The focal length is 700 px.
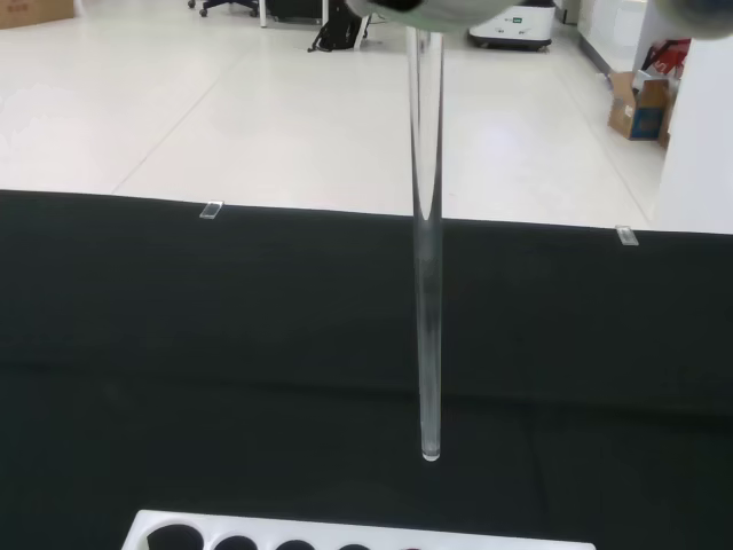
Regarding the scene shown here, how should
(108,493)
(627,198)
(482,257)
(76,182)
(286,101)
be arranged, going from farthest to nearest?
(286,101) → (627,198) → (76,182) → (482,257) → (108,493)

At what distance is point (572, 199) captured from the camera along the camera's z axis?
269.7cm

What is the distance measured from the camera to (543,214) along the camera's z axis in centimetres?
256.3

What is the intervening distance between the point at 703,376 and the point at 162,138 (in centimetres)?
271.1

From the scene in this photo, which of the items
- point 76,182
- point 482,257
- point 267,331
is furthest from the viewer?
point 76,182

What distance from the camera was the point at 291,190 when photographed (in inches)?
100.89

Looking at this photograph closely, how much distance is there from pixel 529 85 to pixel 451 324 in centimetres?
367.5

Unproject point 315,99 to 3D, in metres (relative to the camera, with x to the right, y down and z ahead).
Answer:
(-0.273, -0.894, 3.535)

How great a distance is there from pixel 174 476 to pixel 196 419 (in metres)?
0.057

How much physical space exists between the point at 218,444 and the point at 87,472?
0.294 feet

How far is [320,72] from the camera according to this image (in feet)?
12.985

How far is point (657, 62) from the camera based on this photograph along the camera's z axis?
3.493m

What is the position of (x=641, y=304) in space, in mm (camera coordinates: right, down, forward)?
(278, 29, 719)

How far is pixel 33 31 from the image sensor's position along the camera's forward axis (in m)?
4.489

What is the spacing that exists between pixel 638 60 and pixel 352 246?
3316mm

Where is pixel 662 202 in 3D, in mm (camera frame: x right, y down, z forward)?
(820, -207, 1976)

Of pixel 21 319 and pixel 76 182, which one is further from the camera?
pixel 76 182

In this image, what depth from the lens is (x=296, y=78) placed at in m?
3.846

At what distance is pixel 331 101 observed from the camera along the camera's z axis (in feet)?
11.510

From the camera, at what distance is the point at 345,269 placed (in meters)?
0.751

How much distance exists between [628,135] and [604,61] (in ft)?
3.619

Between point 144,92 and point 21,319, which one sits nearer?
point 21,319

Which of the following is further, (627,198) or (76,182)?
(627,198)
